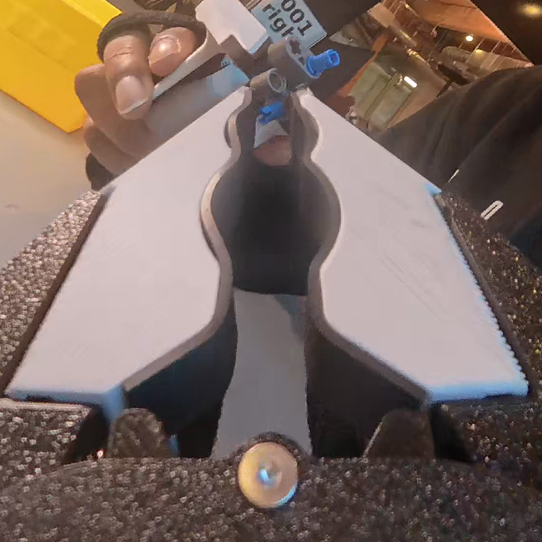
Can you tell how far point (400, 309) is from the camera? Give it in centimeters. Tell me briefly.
From where the picture was taken, point (400, 309) is about 7.7 cm away.
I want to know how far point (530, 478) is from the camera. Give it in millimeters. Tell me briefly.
The range from the camera to point (530, 478) is 62 mm.
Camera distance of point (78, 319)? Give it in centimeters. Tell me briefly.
From where the picture was taken, point (78, 319) is about 7.7 cm away.
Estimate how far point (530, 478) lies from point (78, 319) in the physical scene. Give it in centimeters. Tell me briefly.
Measured in 3D, the distance from point (78, 319) to point (530, 478) is 5.9 cm.
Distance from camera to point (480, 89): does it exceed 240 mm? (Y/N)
Y
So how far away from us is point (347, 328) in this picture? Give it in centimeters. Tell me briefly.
Point (347, 328) lies at roughly 7.5 cm from the camera.
